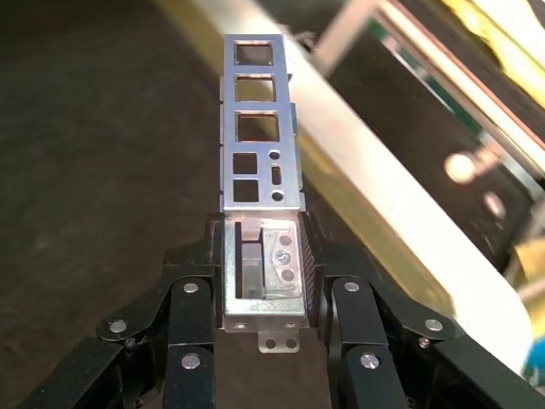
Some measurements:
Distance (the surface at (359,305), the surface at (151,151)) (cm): 23.8
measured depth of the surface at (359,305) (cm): 11.5
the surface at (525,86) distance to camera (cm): 86.3
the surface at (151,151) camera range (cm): 31.9
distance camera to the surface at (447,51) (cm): 87.8
